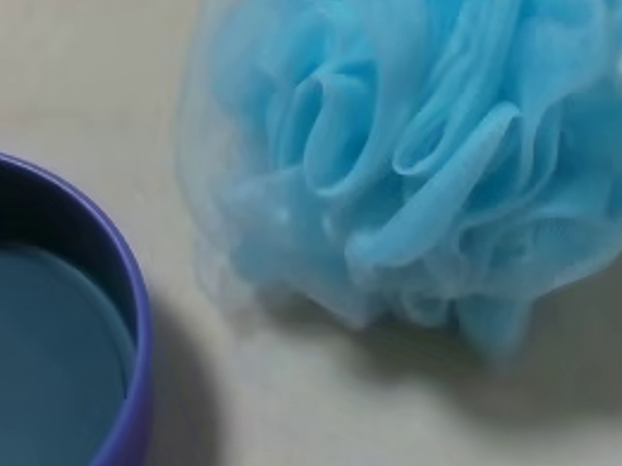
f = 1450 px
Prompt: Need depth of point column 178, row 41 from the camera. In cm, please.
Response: Approximately 51.1 centimetres.

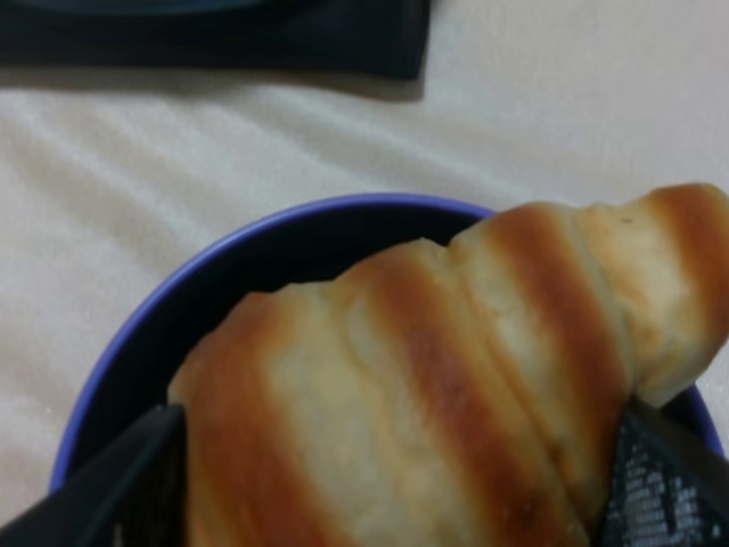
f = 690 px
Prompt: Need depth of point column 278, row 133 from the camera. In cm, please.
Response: Approximately 21.5 centimetres.

